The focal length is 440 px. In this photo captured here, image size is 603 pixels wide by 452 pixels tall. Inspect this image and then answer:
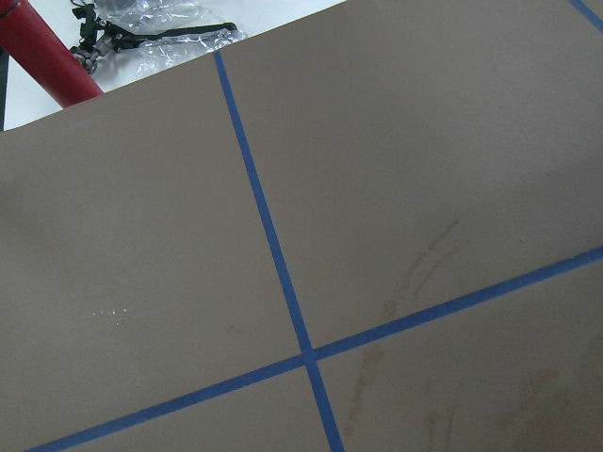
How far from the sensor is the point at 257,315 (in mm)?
397

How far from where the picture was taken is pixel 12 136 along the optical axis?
1.843 ft

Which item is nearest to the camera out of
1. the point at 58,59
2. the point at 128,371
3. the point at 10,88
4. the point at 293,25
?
the point at 128,371

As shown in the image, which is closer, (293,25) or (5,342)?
(5,342)

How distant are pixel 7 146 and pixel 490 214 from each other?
0.577m

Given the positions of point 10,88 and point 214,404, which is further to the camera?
point 10,88

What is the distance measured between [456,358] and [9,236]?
1.586ft

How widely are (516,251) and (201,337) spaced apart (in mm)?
288

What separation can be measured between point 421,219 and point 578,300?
0.140m

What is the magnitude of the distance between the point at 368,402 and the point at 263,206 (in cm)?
20.9

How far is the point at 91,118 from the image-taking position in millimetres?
549

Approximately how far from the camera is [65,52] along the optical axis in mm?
600

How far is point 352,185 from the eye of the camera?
1.431ft

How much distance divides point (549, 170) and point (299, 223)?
23.7 centimetres

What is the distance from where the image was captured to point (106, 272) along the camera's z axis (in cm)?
44.8

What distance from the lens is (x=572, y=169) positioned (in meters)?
0.399

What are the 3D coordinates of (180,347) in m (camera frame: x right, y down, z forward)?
(-0.110, 0.108, 0.399)

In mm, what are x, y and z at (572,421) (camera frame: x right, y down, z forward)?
(197, 140, 317)

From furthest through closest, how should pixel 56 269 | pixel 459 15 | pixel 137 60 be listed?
pixel 137 60 > pixel 459 15 > pixel 56 269

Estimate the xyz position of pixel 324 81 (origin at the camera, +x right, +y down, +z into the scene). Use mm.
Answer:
(26, -168, 502)

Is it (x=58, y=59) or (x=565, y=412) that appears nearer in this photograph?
(x=565, y=412)

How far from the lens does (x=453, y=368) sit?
34.7 centimetres

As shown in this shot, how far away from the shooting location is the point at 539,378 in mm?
333
